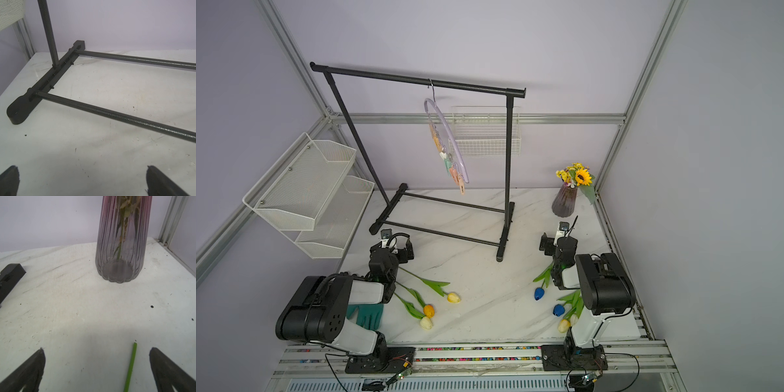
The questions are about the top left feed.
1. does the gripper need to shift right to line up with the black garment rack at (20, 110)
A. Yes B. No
B
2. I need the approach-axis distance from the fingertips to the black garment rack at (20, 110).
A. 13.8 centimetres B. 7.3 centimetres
A
